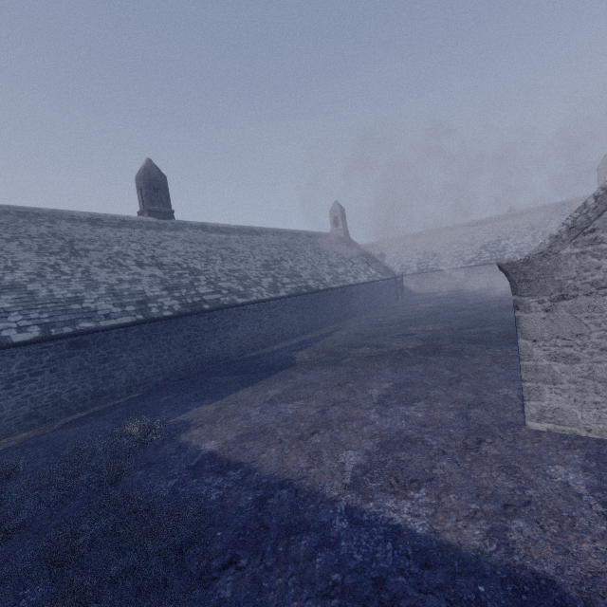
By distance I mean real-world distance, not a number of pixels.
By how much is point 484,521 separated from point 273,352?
13161 millimetres

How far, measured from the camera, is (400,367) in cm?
1082

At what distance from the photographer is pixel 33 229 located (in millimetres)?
14125

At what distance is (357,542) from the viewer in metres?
3.92

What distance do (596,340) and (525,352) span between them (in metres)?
1.01

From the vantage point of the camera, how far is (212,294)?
16.1 m

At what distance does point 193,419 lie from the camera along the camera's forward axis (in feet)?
28.7

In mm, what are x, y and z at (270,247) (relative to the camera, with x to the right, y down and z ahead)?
(-2702, -4660, 25062)

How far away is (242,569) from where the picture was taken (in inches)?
148

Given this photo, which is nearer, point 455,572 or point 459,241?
point 455,572

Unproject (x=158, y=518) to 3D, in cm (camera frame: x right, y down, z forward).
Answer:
(-197, 293, 413)

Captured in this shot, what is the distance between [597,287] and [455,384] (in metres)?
4.39

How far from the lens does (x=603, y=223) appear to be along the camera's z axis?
16.2 ft

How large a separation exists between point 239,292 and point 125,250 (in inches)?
245

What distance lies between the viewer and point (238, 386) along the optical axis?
444 inches

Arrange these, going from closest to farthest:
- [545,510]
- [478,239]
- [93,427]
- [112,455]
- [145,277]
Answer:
[545,510]
[112,455]
[93,427]
[145,277]
[478,239]

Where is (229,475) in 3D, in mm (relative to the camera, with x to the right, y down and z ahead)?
(-1398, 3275, 5773)

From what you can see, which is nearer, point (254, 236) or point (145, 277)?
point (145, 277)

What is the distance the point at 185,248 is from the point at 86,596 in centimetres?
1767

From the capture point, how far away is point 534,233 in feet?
118

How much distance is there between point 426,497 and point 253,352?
44.5 ft

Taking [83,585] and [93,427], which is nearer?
[83,585]

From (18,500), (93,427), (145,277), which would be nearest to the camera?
(18,500)
